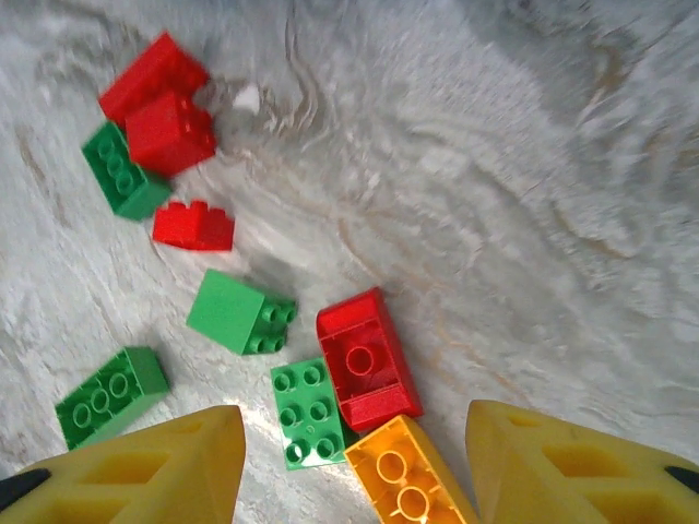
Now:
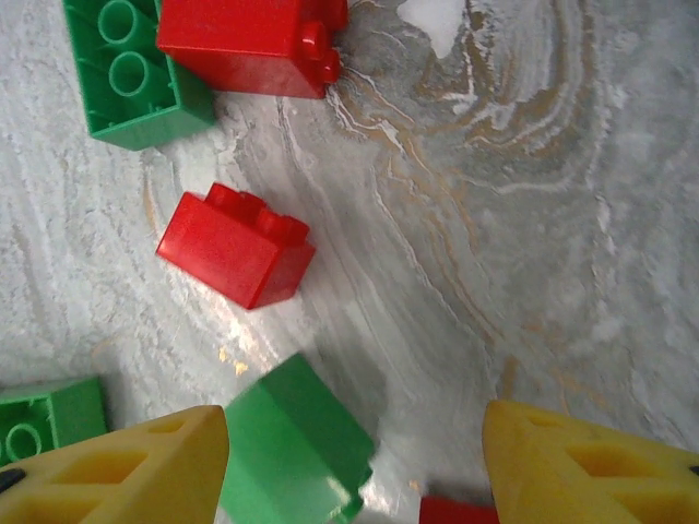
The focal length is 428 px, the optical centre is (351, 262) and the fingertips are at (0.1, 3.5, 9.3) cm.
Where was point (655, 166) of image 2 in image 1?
[359, 103]
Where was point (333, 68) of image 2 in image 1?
[210, 138]
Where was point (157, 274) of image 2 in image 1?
[166, 279]
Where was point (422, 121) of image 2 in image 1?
[259, 141]
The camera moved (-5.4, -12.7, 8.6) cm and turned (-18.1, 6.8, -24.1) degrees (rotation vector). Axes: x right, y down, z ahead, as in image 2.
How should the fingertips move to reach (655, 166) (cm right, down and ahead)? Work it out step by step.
Match in image 1: (359, 103)
Lens distortion: small
Without the rotation = (359, 103) rotated by (18.1, -6.8, 24.1) degrees = (414, -62)
Shift in x = 414 - 655 = -241 px
Pixels from centre = 414 - 351 = 63 px
Depth = (focal length * move right - pixels from centre * move ahead) / shift = (428 * (-5.4) - 63 * 8.6) / (-241) = (-2311.2 - 541.8) / (-241) = -2853 / (-241) = 11.8 cm
Right of the camera = (x - centre x) * depth / focal length = (655 - 351) * 11.8 / 428 = 8.4 cm
Down from the camera = (y - centre y) * depth / focal length = (166 - 262) * 11.8 / 428 = -2.6 cm
Offset = (right, down, depth) - fingertips = (8.4, -2.6, 11.8) - (0.1, 3.5, 9.3) = (8.3, -6.1, 2.5) cm
Is that point where the fingertips would close? no
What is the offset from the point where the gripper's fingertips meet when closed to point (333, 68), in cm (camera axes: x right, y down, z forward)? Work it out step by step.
Match in image 1: (210, 138)
Lens distortion: small
Without the rotation = (210, 138) rotated by (18.1, -6.8, 24.1) degrees = (231, -111)
Shift in y = -111 - 68 = -179 px
Pixels from centre = -111 - 262 = -373 px
Depth = (focal length * move down - pixels from centre * move ahead) / shift = (428 * (-12.7) - (-373) * 8.6) / (-179) = (-5435.6 - (-3207.8)) / (-179) = -2227.8 / (-179) = 12.4 cm
Right of the camera = (x - centre x) * depth / focal length = (333 - 351) * 12.4 / 428 = -0.5 cm
Down from the camera = (y - centre y) * depth / focal length = (68 - 262) * 12.4 / 428 = -5.6 cm
Offset = (right, down, depth) - fingertips = (-0.5, -5.6, 12.4) - (0.1, 3.5, 9.3) = (-0.6, -9.1, 3.1) cm
Is that point where the fingertips would close? no
